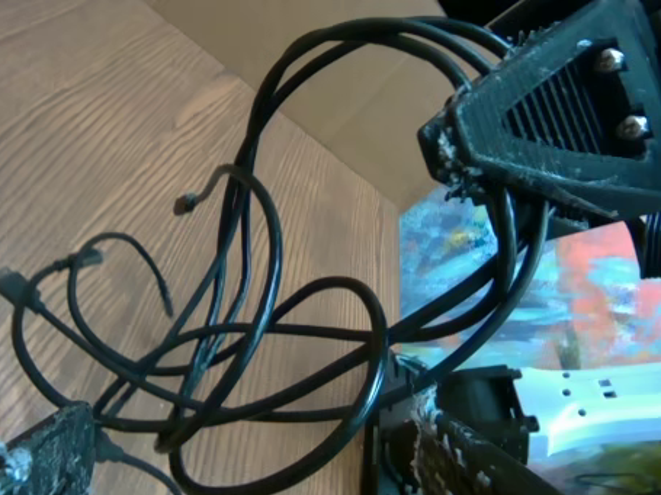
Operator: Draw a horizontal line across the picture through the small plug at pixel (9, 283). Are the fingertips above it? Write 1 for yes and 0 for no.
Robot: 0
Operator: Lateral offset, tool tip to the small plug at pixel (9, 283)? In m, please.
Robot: left by 0.205
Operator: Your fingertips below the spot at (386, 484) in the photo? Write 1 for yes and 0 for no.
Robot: 0
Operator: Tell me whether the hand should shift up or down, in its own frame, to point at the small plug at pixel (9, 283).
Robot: down
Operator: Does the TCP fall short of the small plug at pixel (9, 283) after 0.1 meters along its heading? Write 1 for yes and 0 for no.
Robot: 1
